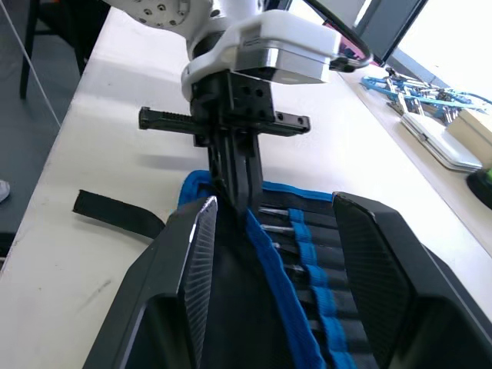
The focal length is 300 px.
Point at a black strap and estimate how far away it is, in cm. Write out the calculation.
Location: (132, 218)
Edges: (116, 226), (123, 203)
Size in pixels = √((123 - 116)² + (226 - 203)²) = 24 px
Physical size ≈ 1.4 cm
Depth = focal length · physical size / size in pixels = 300 · 1.4 / 24 = 17.5 cm
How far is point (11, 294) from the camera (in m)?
0.132
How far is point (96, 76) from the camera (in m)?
0.277
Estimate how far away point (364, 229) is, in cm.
7.5
